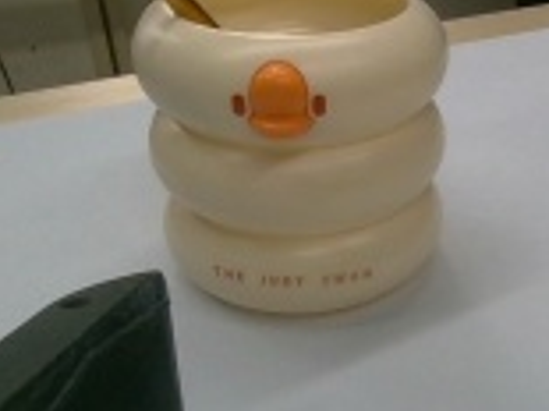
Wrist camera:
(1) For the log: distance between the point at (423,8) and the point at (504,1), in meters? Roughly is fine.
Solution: 1.82 m.
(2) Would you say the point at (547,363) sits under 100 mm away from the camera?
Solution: Nope.
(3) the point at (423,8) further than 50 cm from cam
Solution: Nope.
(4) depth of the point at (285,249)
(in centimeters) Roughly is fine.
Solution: 26 cm.
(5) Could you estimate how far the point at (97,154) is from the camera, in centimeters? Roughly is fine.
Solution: 40 cm.
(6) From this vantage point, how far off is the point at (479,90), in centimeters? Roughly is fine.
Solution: 44 cm.
